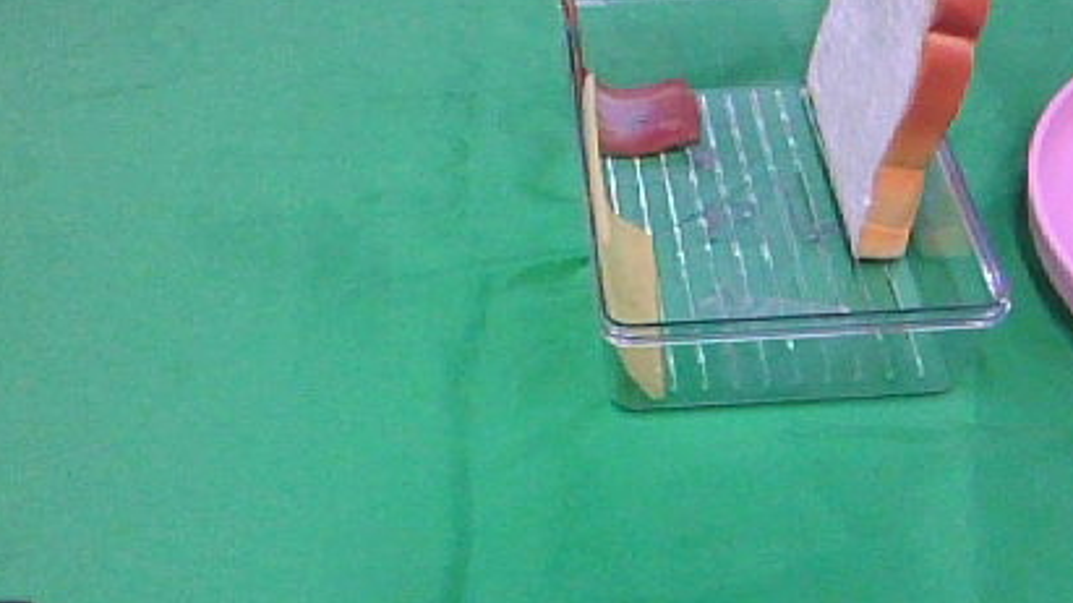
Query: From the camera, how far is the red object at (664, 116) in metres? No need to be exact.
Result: I'd say 0.53m.
